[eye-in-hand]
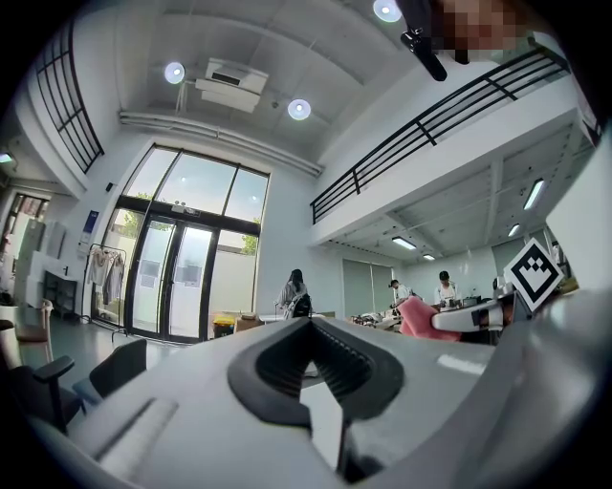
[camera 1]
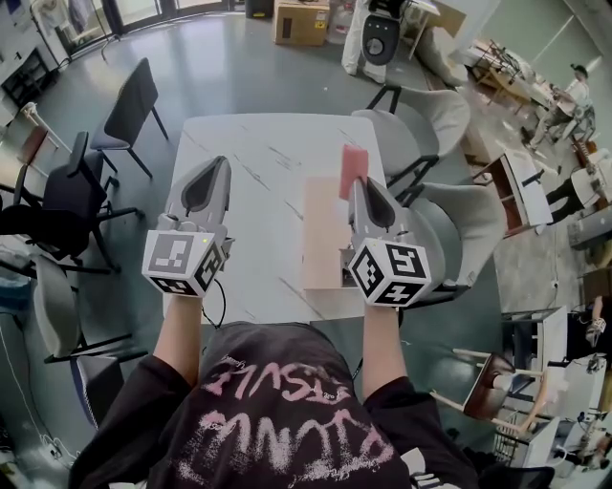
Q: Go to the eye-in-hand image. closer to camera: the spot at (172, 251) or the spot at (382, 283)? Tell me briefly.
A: It looks like the spot at (172, 251) is nearer.
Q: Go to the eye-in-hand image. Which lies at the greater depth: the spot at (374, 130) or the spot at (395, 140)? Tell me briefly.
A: The spot at (374, 130) lies farther out.
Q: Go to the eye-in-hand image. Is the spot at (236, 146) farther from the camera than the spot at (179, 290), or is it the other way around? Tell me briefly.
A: Looks like the spot at (236, 146).
